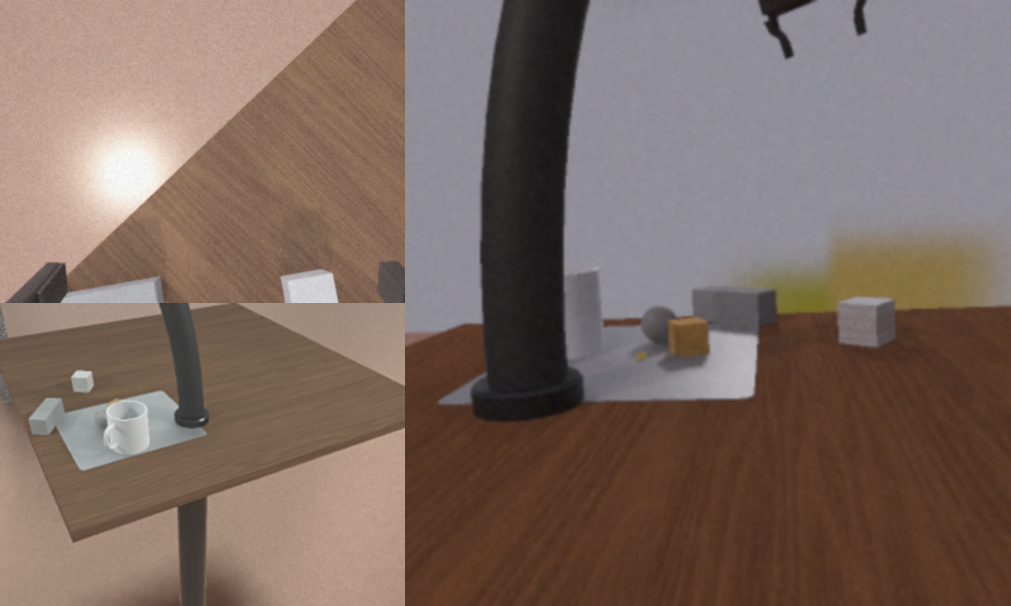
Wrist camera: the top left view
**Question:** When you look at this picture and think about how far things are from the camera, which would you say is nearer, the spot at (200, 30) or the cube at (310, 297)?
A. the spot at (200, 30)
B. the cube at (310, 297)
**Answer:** B. the cube at (310, 297)

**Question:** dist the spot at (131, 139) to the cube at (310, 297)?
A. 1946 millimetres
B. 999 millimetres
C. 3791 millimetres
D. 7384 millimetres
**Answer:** B. 999 millimetres

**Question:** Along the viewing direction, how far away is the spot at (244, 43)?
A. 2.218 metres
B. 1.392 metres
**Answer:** B. 1.392 metres

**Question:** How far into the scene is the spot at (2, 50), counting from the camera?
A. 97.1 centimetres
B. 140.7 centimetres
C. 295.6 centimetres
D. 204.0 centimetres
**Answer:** B. 140.7 centimetres

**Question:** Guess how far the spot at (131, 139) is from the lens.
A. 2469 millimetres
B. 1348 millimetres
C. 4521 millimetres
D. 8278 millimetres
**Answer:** B. 1348 millimetres

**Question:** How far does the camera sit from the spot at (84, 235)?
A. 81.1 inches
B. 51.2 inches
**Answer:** B. 51.2 inches

